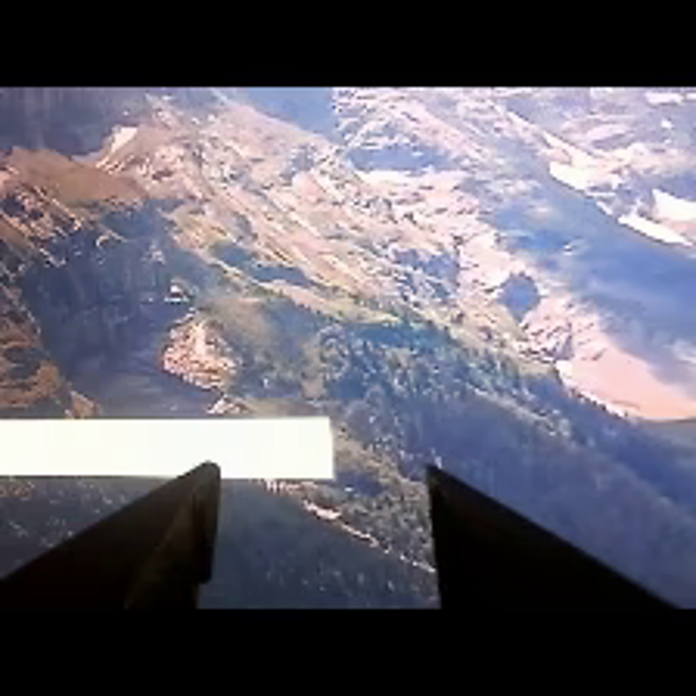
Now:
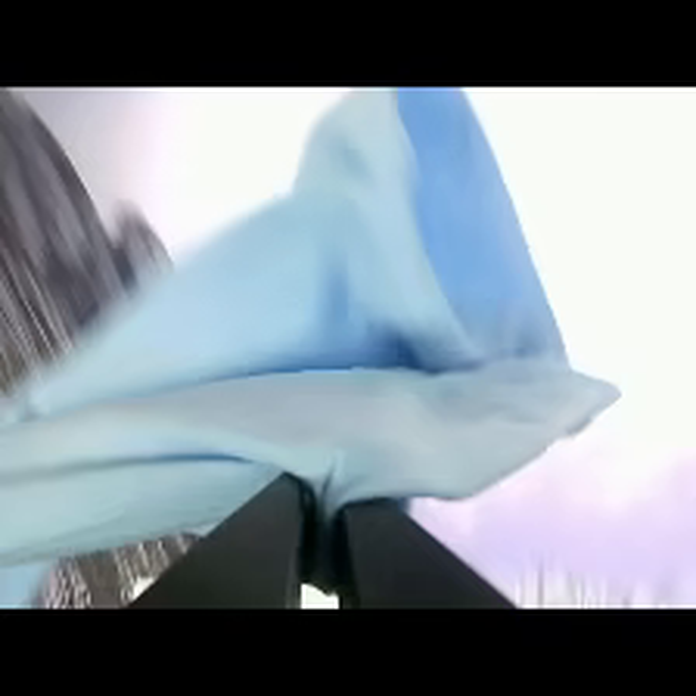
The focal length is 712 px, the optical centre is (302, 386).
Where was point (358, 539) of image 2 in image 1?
on the gripper
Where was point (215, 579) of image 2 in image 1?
on the gripper
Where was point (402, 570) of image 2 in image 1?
on the gripper
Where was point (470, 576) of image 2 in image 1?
on the gripper
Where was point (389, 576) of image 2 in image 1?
on the gripper
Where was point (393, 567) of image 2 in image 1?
on the gripper
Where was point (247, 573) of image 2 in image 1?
on the gripper
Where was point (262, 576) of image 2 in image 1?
on the gripper
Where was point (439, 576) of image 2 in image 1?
on the gripper
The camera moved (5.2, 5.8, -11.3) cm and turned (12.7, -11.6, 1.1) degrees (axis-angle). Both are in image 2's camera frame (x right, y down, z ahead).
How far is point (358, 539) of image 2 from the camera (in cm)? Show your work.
In image 1: it moves with the camera, so can't triangulate
Depth by eye ≈ 12.7 cm
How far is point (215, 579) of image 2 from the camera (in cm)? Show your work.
In image 1: it moves with the camera, so can't triangulate
Depth by eye ≈ 10.6 cm
